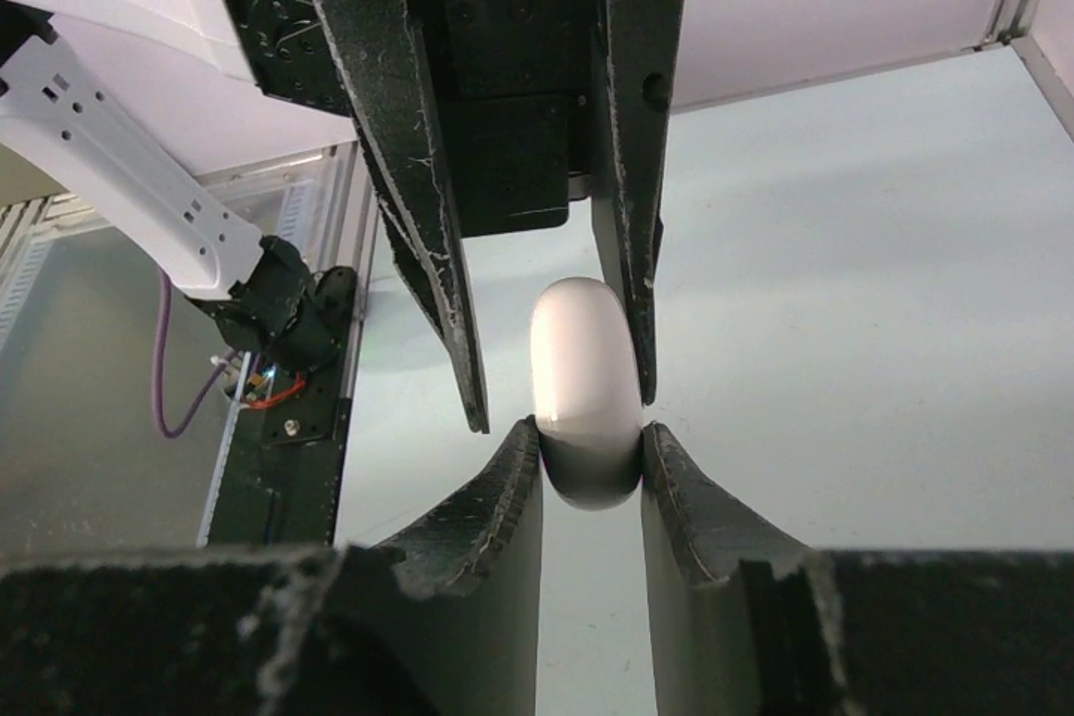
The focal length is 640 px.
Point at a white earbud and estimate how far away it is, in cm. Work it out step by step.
Pixel: (586, 399)
Opposite edges: (569, 279), (602, 507)
Apparent size = sqrt((602 - 569)^2 + (507 - 279)^2) = 230 px
Actual size: about 5.0 cm
Depth = focal length * actual size / apparent size = 640 * 5.0 / 230 = 13.9 cm
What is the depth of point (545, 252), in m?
0.65
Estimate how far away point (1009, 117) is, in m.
0.62
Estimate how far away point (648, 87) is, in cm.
16.6
